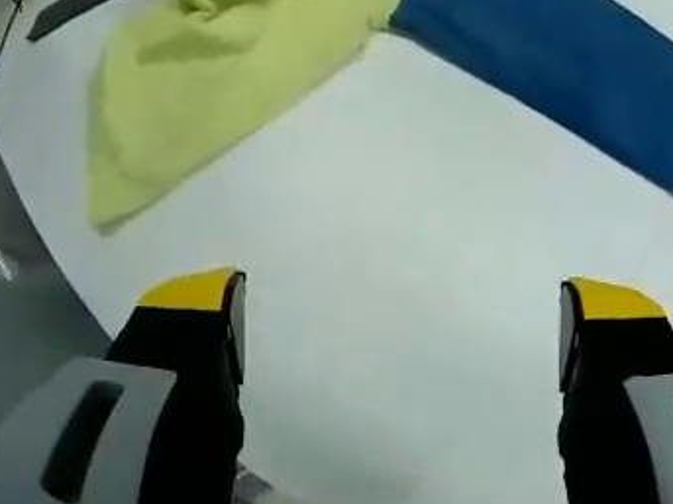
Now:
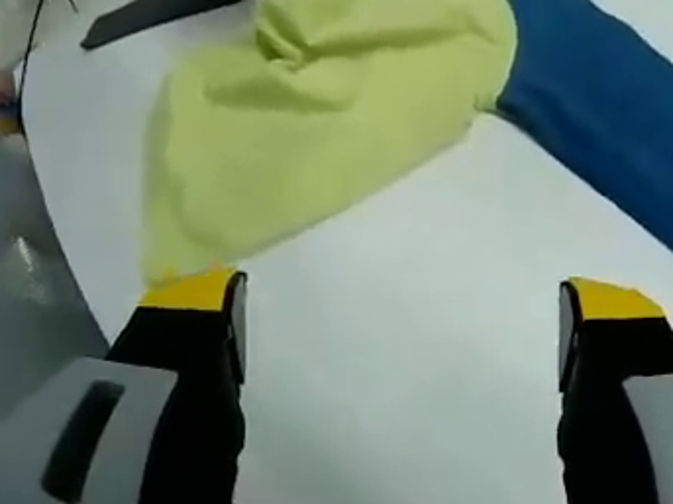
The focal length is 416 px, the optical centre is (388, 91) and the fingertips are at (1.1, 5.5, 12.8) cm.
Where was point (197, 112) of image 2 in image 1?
[128, 74]
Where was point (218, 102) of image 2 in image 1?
[145, 62]
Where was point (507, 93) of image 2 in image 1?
[399, 12]
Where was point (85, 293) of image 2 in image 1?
[52, 253]
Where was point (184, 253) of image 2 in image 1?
[124, 193]
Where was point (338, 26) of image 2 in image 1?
out of view
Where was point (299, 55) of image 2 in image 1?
[213, 6]
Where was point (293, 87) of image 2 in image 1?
[207, 33]
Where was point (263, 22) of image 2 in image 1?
out of view
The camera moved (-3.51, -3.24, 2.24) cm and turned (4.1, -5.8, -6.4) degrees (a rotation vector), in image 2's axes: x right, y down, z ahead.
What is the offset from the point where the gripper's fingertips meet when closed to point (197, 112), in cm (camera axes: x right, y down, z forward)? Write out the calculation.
Match in image 1: (128, 74)
Lens distortion: too large to triangulate
Depth ≈ 30.1 cm
Right of the camera ≈ -15.0 cm
Down from the camera ≈ 1.7 cm
From the fingertips = (right, down, depth) - fingertips = (-15.0, 1.7, 30.1) - (1.1, 5.5, 12.8) = (-16.1, -3.8, 17.3) cm
Would the fingertips close on that exact spot? no
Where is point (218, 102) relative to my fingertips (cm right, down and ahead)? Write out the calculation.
Match in image 1: (145, 62)
Lens distortion: too large to triangulate
Depth ≈ 30.5 cm
Right of the camera ≈ -13.2 cm
Down from the camera ≈ 0.9 cm
From the fingertips = (right, down, depth) - fingertips = (-13.2, 0.9, 30.5) - (1.1, 5.5, 12.8) = (-14.3, -4.6, 17.7) cm
Would the fingertips close on that exact spot? no
